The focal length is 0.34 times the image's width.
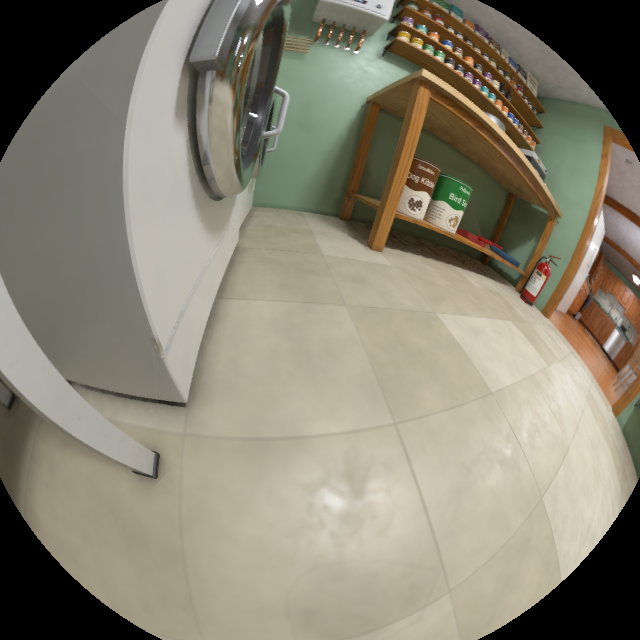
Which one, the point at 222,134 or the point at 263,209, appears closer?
the point at 222,134

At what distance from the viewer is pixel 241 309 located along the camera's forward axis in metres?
0.428

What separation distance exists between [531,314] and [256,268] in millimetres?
1774

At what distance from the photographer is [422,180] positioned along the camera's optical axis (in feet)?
2.518

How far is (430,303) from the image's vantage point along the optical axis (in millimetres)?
647

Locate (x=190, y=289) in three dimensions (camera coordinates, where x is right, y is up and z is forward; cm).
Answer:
(-17.1, 4.0, 24.7)

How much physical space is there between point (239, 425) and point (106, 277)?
9.11 inches

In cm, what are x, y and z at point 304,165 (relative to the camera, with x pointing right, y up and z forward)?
(-9.7, 96.8, 110.4)

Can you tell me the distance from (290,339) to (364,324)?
0.178 metres

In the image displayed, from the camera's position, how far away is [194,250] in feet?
0.800

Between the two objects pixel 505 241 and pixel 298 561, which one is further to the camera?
pixel 505 241

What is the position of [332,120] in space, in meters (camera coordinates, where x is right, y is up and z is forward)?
(0.077, 1.228, 0.919)

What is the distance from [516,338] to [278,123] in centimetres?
113.5

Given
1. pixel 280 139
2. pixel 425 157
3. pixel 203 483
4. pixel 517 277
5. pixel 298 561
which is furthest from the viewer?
pixel 517 277

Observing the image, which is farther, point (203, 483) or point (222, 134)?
point (203, 483)

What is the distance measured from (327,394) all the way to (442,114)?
1.421m

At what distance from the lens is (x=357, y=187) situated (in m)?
1.182

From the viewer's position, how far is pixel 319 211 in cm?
133.1

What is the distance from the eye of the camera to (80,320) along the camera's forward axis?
0.395ft

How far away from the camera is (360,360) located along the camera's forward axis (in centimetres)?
38.9

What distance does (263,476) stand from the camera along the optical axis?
0.666 feet

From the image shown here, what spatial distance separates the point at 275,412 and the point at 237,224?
56.6 cm

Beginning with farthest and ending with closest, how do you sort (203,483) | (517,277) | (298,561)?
(517,277) > (203,483) > (298,561)
